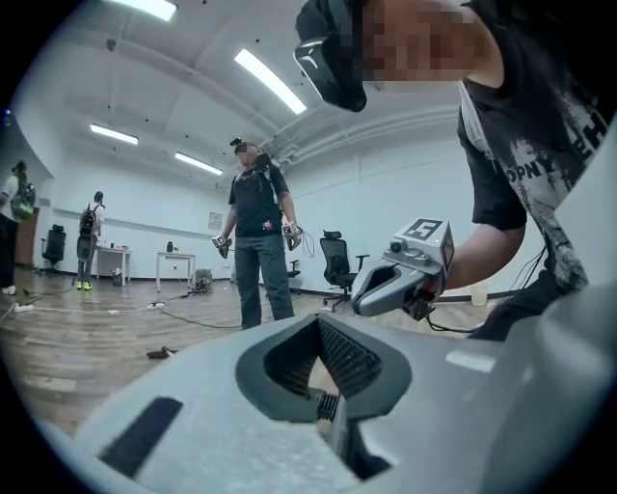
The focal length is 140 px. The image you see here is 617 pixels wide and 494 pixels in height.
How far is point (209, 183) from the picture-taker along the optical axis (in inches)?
166.83

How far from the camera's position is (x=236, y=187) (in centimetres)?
103.6

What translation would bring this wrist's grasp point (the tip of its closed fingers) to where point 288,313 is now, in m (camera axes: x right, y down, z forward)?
(-0.183, 0.440, 0.879)

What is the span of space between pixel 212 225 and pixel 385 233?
201.93 inches

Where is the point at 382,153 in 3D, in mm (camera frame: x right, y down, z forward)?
(1298, -1712, 2319)

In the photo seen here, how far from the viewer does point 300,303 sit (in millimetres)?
2258

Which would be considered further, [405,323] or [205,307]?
[205,307]

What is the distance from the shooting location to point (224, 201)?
15.393ft

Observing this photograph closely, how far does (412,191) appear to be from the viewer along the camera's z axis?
2.002 metres

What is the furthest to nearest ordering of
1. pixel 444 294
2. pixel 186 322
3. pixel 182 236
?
pixel 182 236, pixel 444 294, pixel 186 322

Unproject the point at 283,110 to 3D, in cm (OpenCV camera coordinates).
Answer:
(-60.3, -279.8, 235.2)

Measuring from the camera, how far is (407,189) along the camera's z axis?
2.048m

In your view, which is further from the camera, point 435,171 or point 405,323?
point 435,171

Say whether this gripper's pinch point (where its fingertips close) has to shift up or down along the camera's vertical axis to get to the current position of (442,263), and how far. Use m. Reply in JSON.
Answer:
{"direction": "up", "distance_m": 0.029}

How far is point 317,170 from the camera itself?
3115mm

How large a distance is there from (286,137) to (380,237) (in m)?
2.993

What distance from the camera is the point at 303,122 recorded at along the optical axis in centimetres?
258.7

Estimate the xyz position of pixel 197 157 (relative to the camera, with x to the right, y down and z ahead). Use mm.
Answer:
(-3392, -2562, 3213)

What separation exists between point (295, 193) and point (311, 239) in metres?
1.284

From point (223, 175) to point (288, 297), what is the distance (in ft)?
16.285

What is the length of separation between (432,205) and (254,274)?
253.3cm

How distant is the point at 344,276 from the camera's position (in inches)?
75.26

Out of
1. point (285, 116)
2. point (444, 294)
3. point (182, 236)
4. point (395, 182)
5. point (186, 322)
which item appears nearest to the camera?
point (186, 322)

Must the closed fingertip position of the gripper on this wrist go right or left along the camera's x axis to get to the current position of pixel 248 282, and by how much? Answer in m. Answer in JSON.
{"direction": "left", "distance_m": 0.497}

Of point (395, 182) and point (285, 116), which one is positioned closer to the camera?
point (395, 182)

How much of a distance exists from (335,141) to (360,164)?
0.653 meters

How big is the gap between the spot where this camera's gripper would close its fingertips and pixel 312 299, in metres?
2.555
